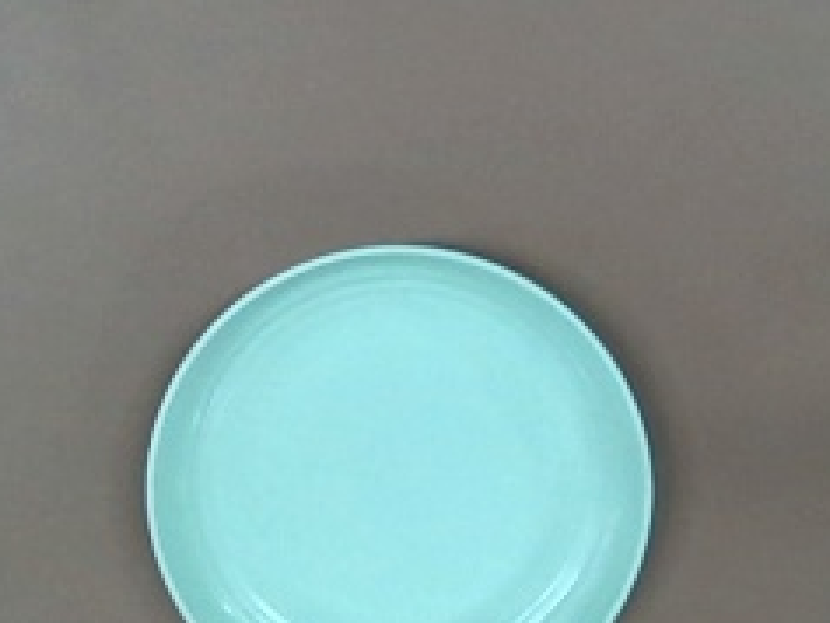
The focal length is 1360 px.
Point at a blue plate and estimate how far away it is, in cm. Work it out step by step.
Pixel: (397, 488)
Endpoints: (148, 490), (649, 490)
Size in the image = 649 - 148 = 501 px
Physical size ≈ 19.7 cm
Depth = focal length × physical size / size in the image = 1360 × 19.7 / 501 = 53.5 cm
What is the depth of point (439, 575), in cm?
55.7
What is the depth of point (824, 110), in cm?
53.0
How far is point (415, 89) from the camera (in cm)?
53.0
